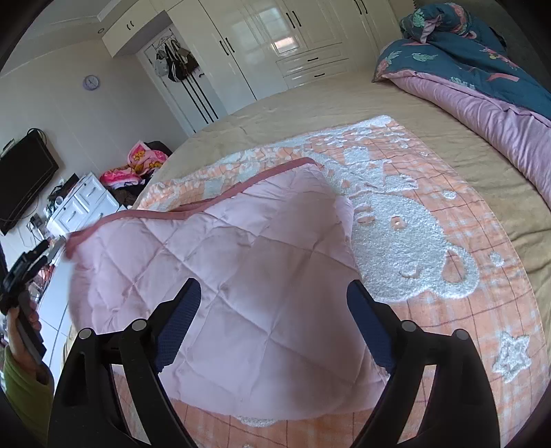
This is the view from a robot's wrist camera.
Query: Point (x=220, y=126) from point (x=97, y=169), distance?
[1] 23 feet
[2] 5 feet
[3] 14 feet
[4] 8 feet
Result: 2
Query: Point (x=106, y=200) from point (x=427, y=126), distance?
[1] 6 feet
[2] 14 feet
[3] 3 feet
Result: 1
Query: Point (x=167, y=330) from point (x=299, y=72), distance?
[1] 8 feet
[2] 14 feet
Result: 1
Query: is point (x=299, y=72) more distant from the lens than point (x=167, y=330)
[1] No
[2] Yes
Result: 2
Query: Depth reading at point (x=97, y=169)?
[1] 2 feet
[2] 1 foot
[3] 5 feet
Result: 3
